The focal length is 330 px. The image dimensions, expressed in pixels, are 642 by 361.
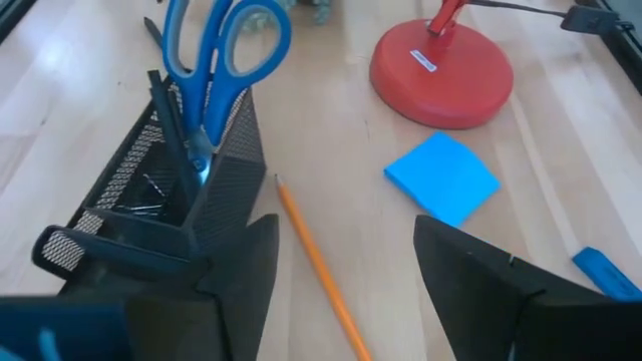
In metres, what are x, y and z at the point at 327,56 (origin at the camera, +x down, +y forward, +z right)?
(-0.142, 0.374, 0.009)

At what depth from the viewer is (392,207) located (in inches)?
11.01

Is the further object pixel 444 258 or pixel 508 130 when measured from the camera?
pixel 508 130

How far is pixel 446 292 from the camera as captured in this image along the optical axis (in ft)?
0.277

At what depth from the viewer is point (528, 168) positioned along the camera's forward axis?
306 millimetres

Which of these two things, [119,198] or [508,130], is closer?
[119,198]

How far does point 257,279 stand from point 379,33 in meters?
0.388

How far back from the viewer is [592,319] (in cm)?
4.3

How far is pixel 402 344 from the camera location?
225mm

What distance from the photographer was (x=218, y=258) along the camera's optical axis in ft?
0.247

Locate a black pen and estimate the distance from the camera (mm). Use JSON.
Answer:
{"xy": [172, 119], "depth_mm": 194}

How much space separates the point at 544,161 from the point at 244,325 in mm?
335

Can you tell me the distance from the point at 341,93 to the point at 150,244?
23.4 centimetres

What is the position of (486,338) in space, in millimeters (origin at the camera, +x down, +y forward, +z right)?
(33, 68, 35)

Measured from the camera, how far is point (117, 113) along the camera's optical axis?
0.313 meters

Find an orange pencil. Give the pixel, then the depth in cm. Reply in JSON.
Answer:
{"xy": [316, 262], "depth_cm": 24.6}

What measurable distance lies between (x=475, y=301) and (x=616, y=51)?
0.499 metres

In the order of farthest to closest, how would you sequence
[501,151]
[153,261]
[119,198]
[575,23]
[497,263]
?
1. [575,23]
2. [501,151]
3. [119,198]
4. [153,261]
5. [497,263]

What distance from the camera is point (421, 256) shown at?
100mm

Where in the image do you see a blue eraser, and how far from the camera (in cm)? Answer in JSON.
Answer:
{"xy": [607, 271], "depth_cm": 25.1}
